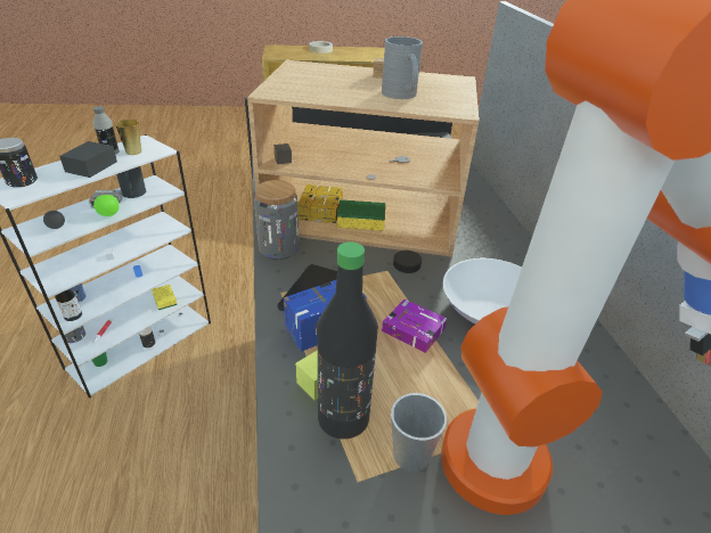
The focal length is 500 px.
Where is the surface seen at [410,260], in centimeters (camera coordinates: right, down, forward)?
(11.3, -1.3, 102.3)

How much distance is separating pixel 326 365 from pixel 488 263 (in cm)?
48.7

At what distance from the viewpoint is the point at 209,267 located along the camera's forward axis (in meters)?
2.42

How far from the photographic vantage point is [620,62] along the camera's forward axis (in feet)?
1.08

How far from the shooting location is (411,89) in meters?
0.92

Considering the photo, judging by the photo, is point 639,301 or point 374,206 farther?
point 374,206

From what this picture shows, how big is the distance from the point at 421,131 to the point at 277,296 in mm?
904

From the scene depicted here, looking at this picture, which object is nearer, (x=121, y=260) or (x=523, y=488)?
(x=523, y=488)

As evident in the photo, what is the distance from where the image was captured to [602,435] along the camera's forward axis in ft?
2.38

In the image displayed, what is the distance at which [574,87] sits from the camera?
38.2 centimetres

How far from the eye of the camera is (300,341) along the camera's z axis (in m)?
0.82

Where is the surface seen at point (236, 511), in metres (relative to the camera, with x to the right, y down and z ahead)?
(-0.355, 0.731, 1.484)

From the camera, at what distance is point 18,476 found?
1544 millimetres

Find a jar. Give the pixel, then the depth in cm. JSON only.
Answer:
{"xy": [277, 219], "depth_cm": 97.1}

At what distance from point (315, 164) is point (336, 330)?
547 mm

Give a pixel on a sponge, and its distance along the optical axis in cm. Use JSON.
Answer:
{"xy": [361, 214], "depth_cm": 110.9}

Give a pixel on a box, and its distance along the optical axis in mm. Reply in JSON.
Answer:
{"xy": [319, 203], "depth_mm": 1141}

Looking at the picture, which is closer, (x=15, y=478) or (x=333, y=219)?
(x=333, y=219)

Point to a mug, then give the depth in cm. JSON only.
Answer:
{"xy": [401, 67], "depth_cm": 92.5}

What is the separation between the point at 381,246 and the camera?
3.555 ft

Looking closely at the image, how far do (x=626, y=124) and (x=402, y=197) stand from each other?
906 millimetres
